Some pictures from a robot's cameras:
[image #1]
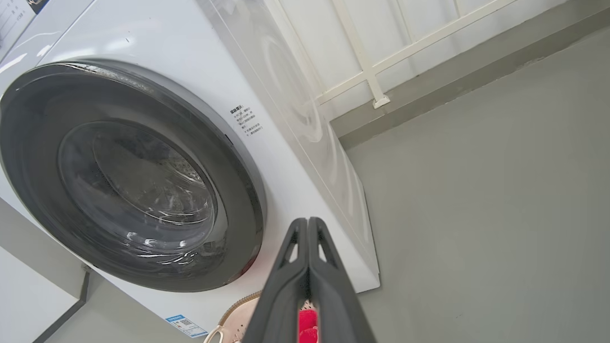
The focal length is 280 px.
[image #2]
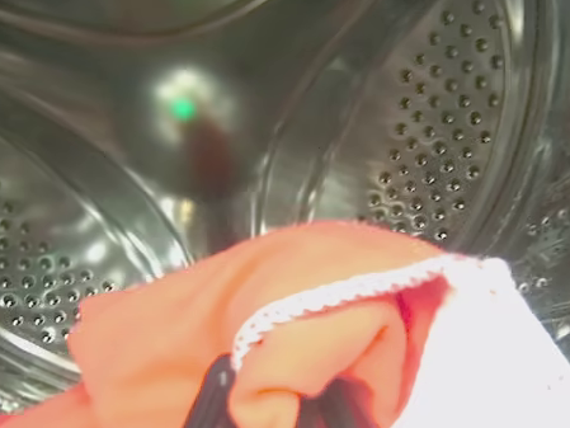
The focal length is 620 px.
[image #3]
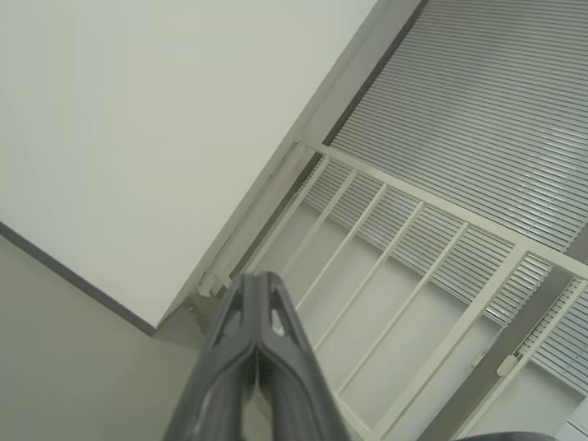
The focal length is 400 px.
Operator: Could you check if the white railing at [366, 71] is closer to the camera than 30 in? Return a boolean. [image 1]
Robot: false
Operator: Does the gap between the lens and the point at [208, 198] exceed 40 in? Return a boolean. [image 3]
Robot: true
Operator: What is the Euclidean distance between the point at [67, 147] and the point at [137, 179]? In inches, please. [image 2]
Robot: About 1.9 in apart.
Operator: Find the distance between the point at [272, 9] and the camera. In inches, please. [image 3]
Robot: The point at [272, 9] sits about 52.7 in away.
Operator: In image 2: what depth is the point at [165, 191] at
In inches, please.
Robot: Somewhere near 16.5 in.
